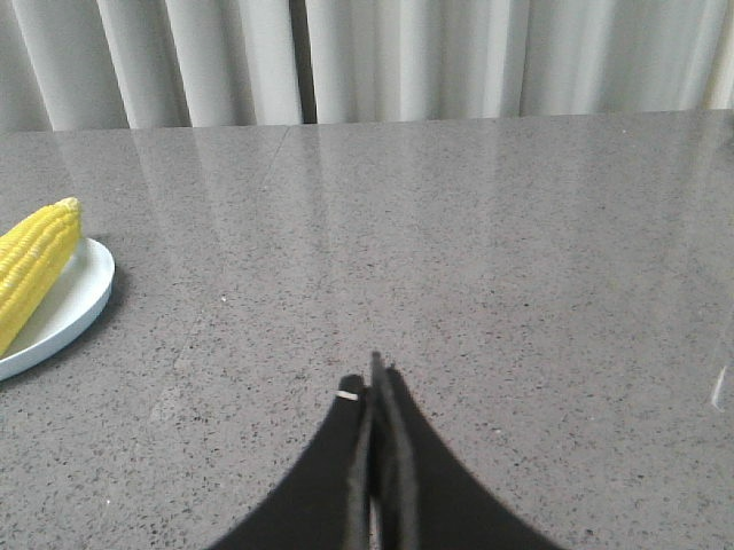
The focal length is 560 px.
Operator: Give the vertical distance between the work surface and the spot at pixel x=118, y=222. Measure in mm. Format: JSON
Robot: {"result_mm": 0}
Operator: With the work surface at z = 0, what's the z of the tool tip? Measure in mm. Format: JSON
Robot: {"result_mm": 156}
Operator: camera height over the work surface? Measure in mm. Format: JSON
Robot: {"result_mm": 245}
